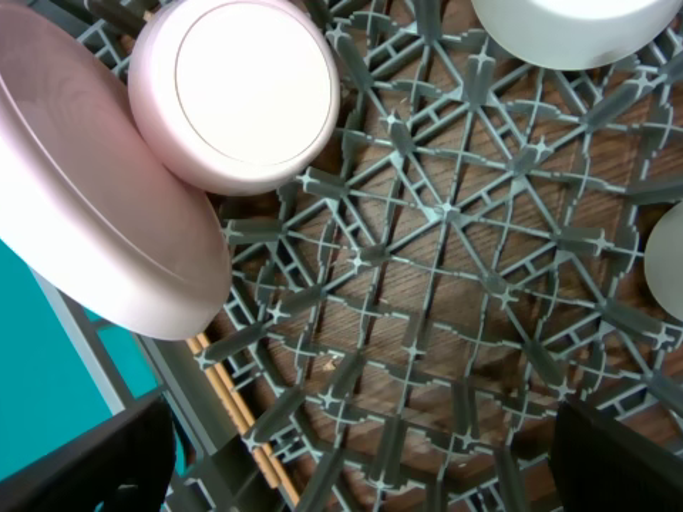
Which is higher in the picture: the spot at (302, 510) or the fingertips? the fingertips
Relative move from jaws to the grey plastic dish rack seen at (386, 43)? right: 0.6 inches, up: 2.8 inches, forward: 10.2 inches
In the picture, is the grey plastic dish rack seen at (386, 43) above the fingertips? yes
